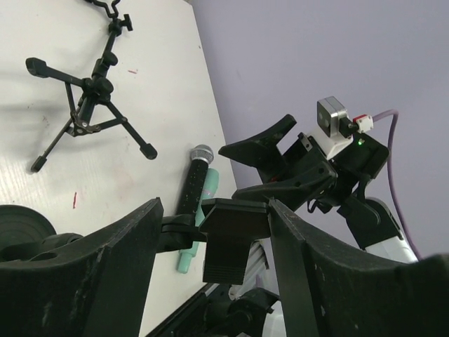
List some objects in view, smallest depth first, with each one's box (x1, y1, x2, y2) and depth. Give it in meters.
- black tripod: [26, 0, 157, 172], 0.354 m
- black microphone: [175, 145, 214, 216], 0.605 m
- teal plastic tube: [177, 168, 219, 274], 0.609 m

